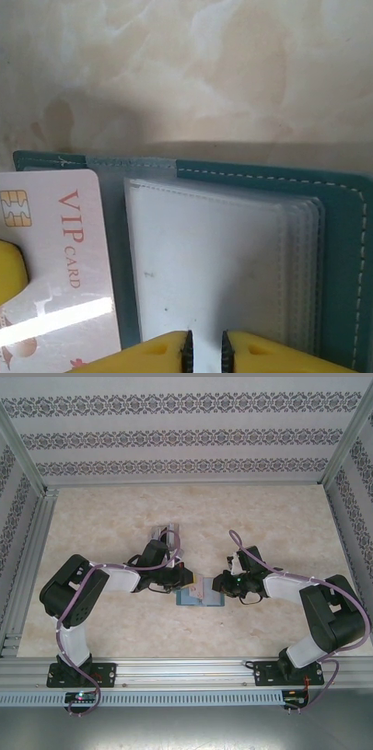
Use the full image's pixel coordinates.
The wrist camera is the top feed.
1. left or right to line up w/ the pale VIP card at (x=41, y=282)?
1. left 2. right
1. left
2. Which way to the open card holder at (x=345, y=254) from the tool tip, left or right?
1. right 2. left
1. right
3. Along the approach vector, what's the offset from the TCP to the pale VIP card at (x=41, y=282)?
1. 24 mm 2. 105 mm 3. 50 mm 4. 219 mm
1. 24 mm
